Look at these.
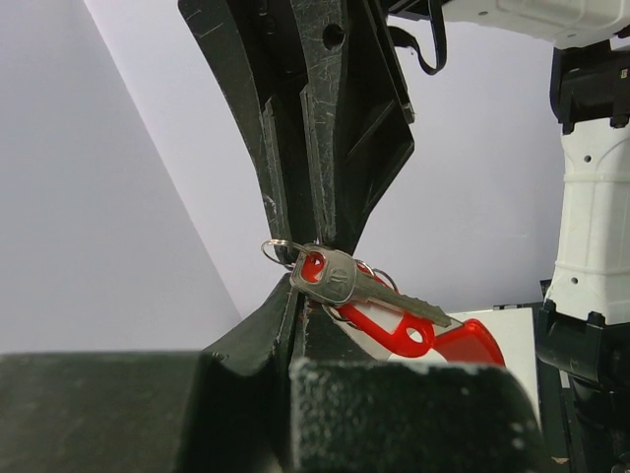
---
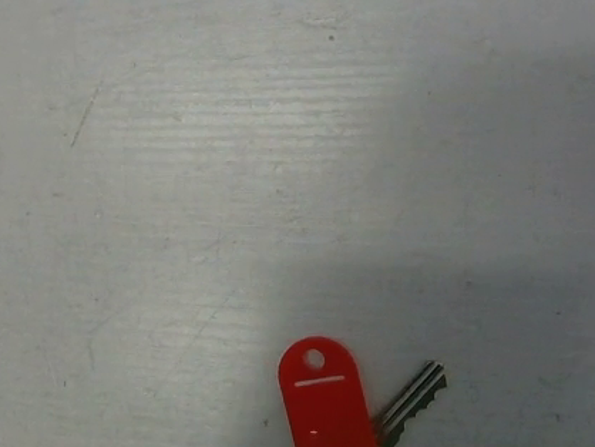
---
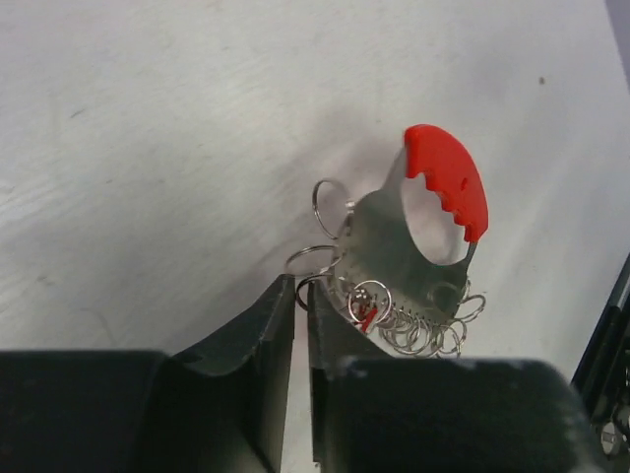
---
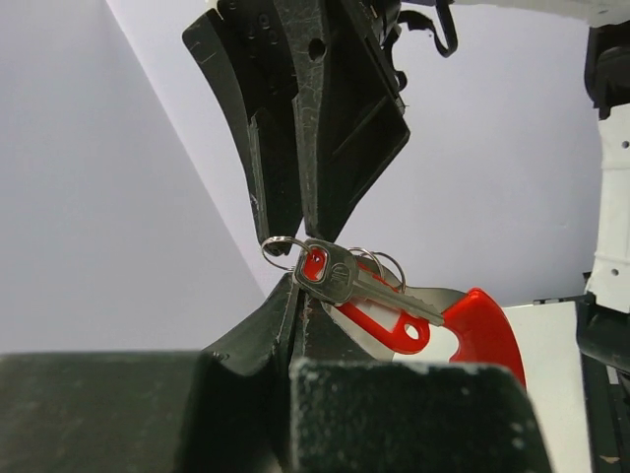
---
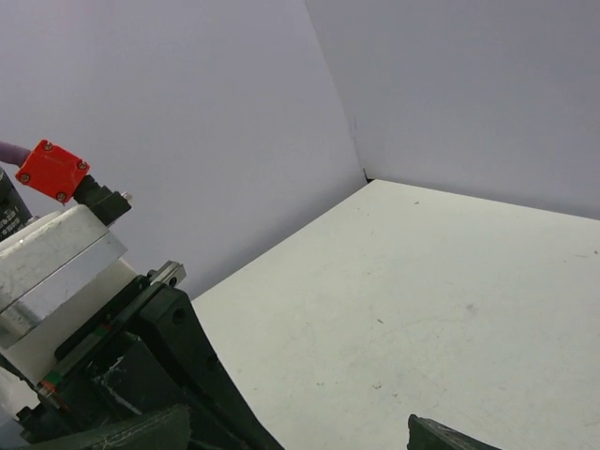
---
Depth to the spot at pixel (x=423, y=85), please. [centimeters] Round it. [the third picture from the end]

24

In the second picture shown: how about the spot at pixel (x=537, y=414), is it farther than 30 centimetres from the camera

No

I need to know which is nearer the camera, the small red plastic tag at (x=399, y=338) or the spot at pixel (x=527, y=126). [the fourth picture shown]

small red plastic tag at (x=399, y=338)

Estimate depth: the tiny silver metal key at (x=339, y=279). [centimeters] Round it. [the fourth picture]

13

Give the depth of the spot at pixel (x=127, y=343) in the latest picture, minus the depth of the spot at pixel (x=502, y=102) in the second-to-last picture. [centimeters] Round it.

-48

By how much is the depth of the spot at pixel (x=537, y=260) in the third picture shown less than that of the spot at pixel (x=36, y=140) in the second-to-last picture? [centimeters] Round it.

39

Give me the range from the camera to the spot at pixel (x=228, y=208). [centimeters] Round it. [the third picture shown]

17

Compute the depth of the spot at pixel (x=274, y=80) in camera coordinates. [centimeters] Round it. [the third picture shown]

18

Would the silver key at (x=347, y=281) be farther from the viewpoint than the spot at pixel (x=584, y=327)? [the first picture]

No

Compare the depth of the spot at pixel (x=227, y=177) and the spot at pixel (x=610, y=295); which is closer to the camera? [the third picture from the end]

spot at pixel (x=227, y=177)

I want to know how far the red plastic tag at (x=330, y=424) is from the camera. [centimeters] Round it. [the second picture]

14

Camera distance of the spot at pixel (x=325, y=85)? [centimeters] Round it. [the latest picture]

86

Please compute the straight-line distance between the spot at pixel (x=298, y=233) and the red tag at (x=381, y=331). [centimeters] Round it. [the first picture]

5

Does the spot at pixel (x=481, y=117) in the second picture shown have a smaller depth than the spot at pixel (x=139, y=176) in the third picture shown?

Yes

